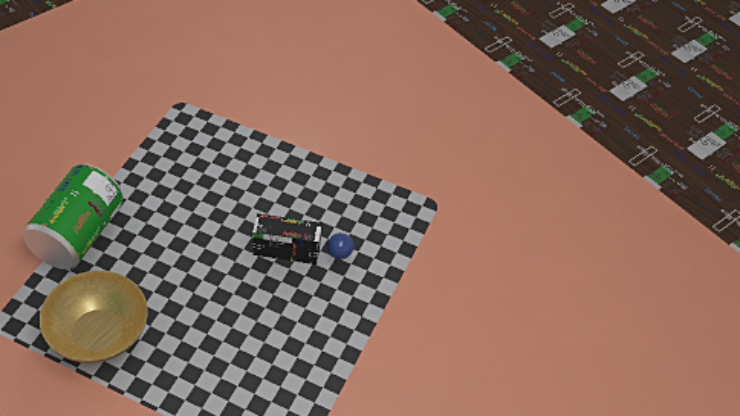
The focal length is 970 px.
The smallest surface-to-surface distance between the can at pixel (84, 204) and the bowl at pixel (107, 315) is 0.021 m.
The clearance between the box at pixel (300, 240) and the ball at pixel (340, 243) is 0.009 m.
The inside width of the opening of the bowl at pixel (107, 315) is 0.112 m.
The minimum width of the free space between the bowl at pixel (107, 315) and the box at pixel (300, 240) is 0.146 m.
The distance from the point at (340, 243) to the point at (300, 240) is 0.049 m.
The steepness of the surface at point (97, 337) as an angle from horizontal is 0°.
